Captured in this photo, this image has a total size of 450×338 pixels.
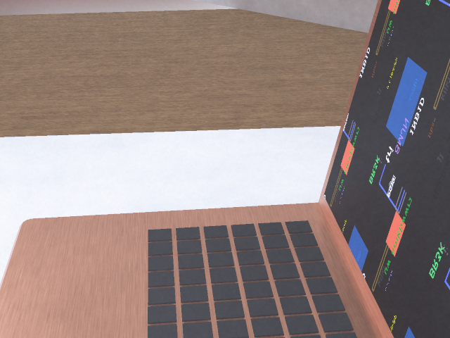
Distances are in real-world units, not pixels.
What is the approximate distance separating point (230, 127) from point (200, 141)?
6.246 ft

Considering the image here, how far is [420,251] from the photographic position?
38.0cm

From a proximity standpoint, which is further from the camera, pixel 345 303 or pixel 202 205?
pixel 202 205

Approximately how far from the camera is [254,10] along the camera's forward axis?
4371 mm

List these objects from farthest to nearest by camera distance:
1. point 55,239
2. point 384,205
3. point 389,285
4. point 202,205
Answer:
point 202,205, point 55,239, point 384,205, point 389,285

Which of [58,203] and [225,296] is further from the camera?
[58,203]

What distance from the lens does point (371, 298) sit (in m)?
0.433

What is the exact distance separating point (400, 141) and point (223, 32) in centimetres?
356.4

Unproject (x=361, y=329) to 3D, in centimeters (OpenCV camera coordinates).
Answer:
(7.4, 8.7, 41.6)

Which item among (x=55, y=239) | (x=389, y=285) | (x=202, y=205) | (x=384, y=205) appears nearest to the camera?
(x=389, y=285)

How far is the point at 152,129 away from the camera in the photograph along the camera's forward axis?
2.610m

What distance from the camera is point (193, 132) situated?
0.740 meters

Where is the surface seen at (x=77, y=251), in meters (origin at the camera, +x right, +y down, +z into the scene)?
(-0.096, 0.054, 0.502)

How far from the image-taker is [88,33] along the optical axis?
12.965 feet

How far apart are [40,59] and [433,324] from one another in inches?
130.80

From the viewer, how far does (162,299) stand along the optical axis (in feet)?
1.460

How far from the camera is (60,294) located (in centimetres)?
45.4

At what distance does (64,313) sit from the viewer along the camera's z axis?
1.428 feet

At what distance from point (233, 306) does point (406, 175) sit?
0.121m

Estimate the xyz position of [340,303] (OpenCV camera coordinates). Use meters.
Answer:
(0.066, 0.077, 0.438)

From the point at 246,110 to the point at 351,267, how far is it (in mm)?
2326

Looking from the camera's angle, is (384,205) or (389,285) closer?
(389,285)

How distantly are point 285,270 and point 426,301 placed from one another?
0.401ft
